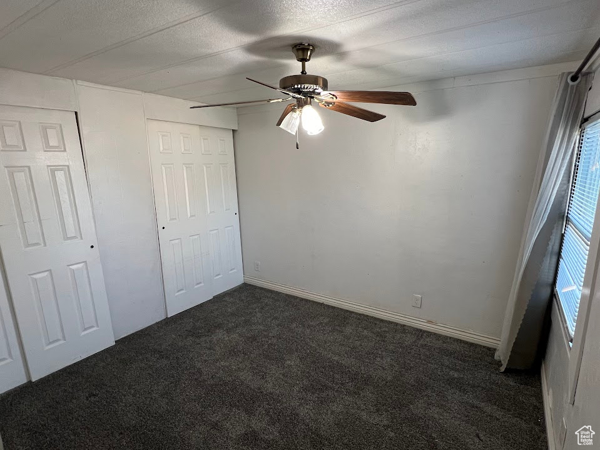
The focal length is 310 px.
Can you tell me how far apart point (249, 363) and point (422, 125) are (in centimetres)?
243

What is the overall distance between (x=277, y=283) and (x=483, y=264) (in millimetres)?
2231

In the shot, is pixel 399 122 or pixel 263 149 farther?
pixel 263 149

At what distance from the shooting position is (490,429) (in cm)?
180

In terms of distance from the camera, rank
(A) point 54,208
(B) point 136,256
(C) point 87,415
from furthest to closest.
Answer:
(B) point 136,256 → (A) point 54,208 → (C) point 87,415

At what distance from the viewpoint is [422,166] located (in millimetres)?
2660

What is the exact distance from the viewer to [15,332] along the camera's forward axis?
2.17 meters

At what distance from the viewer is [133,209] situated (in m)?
2.80

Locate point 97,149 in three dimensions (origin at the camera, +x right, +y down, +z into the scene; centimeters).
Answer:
(-166, -62, 251)

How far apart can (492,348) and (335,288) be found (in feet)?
4.94

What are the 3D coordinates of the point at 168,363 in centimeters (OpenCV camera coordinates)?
(-105, 111, 243)

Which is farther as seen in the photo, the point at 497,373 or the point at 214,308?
the point at 214,308

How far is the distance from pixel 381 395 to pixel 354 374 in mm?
260

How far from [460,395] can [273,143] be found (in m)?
2.86

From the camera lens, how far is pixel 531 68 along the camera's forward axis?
2.14 m

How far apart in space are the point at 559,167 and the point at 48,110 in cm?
349

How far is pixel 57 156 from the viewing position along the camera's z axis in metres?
2.28

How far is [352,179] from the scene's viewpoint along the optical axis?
302cm

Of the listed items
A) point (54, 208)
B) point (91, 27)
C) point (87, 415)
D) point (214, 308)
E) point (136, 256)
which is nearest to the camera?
point (91, 27)

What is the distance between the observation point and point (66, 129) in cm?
232

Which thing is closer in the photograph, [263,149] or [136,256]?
[136,256]

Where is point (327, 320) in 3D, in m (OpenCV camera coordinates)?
(0.28, 0.96, 3.08)

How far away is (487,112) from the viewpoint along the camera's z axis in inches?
92.3
